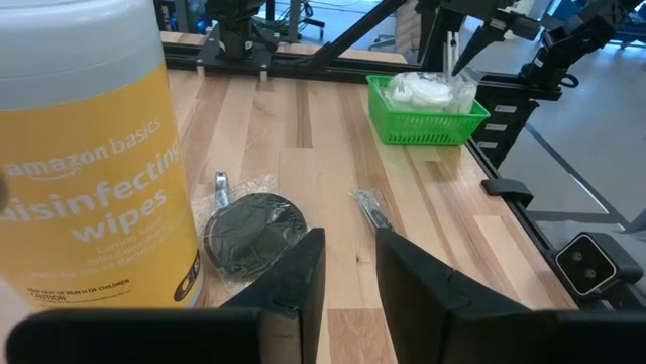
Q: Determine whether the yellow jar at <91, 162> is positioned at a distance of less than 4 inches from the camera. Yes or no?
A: no
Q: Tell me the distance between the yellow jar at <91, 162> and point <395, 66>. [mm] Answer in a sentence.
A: Taking depth into account, the yellow jar at <91, 162> and point <395, 66> are 598 millimeters apart.
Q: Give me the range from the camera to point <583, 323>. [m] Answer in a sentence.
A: Measured from the camera, point <583, 323> is 0.035 meters away.
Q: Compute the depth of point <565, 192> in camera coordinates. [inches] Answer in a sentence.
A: Relative to the camera, point <565, 192> sits at a depth of 72.5 inches.
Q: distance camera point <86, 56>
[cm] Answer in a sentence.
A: The z-distance from the camera to point <86, 56> is 11.3 centimeters.
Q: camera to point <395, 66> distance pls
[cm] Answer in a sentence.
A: From the lens, point <395, 66> is about 63.5 centimeters away.
